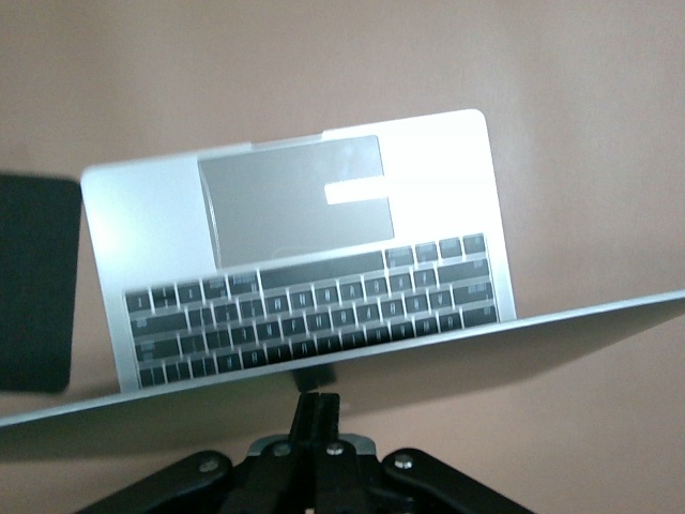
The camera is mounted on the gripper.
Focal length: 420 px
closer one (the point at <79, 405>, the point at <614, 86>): the point at <79, 405>
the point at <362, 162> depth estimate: 0.31m
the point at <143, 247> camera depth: 0.30m
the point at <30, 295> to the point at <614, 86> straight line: 0.48m
